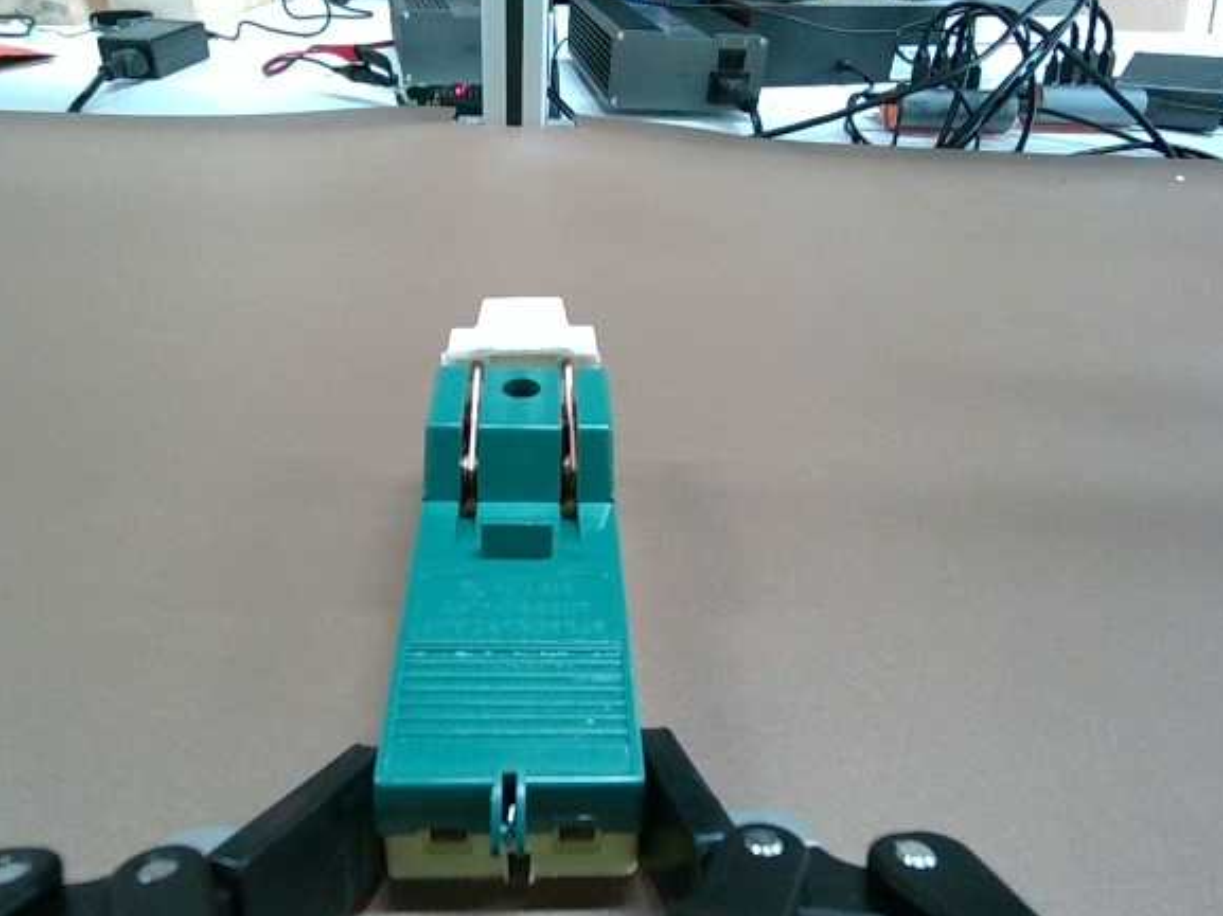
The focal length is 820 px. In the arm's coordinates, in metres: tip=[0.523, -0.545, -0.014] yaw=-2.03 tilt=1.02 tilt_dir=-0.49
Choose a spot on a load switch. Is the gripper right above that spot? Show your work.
Load switch: pixel (518, 618)
Spot straight below the gripper: (512, 767)
Gap right in the picture ≈ 0.000 m
Gap up in the picture ≈ 0.009 m
Picture right, in the arm's axes = (cos(yaw), sin(yaw)) = (cos(-2.03), sin(-2.03)) = (-0.443, -0.896)
Picture up, in the arm's axes = (-sin(yaw), cos(yaw)) = (0.896, -0.443)
Move = gap right * picture right + gap up * picture up = 0.000 * (-0.443, -0.896) + 0.009 * (0.896, -0.443) = (0.008, -0.004) m
Target = tip + move = (0.523, -0.545) + (0.008, -0.004) = (0.531, -0.549) m
Distance to move = sqrt(0.008^2 + (-0.004)^2) = 0.009 m
Lined up (within 0.02 m)? 0.009 < 0.02, so yes
